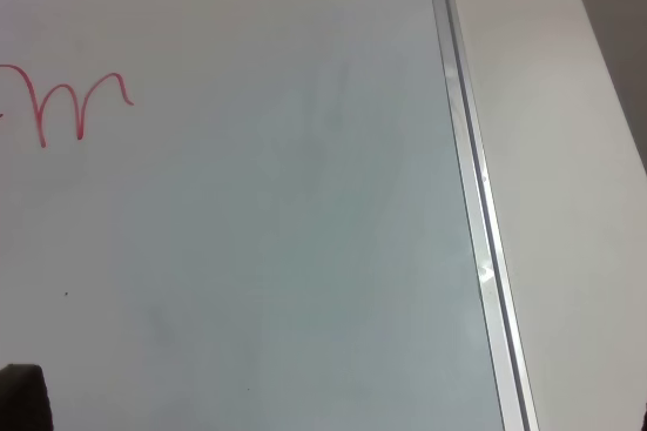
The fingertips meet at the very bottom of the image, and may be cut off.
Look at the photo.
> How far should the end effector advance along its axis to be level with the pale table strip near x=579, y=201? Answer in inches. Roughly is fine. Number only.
15
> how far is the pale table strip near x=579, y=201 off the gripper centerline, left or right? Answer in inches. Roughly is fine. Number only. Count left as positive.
-7
